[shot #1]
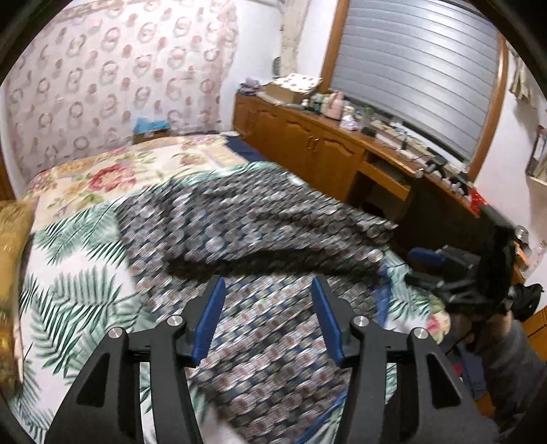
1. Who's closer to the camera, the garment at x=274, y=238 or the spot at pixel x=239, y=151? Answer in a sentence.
Comparing the garment at x=274, y=238 and the spot at pixel x=239, y=151, the smaller distance from the camera belongs to the garment at x=274, y=238.
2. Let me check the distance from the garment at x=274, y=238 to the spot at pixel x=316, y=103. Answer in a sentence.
The direct distance between the garment at x=274, y=238 and the spot at pixel x=316, y=103 works out to 66.8 inches.
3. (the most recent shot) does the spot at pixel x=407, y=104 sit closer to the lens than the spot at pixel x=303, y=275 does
No
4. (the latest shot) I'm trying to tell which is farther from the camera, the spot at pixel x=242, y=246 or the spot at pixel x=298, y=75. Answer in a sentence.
Seen from the camera, of the spot at pixel x=242, y=246 and the spot at pixel x=298, y=75 the further one is the spot at pixel x=298, y=75.
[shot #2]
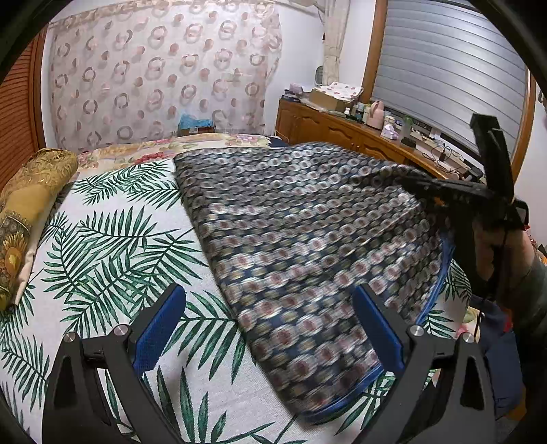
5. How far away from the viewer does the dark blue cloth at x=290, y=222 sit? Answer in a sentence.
From where the picture was taken, the dark blue cloth at x=290, y=222 is about 9.0 inches away.
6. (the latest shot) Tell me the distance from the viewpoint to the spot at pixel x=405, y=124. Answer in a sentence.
From the lens, the spot at pixel x=405, y=124 is about 46.6 inches away.
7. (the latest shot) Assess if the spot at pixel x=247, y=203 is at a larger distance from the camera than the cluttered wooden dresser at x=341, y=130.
No
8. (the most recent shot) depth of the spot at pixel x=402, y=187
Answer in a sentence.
The distance from the camera to the spot at pixel x=402, y=187 is 9.8 inches.
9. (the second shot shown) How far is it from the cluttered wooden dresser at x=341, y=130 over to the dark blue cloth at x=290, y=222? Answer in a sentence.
The segment joining the cluttered wooden dresser at x=341, y=130 and the dark blue cloth at x=290, y=222 has a length of 56.8 inches.
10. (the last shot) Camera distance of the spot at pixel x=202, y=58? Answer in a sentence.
The depth at the spot at pixel x=202, y=58 is 52.0 inches.
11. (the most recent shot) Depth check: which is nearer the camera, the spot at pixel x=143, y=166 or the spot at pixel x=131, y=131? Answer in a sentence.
Measured from the camera, the closer of the spot at pixel x=143, y=166 and the spot at pixel x=131, y=131 is the spot at pixel x=143, y=166.
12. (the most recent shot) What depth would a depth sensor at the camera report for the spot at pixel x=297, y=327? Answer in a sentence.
The camera's distance to the spot at pixel x=297, y=327 comes out to 5.5 inches.
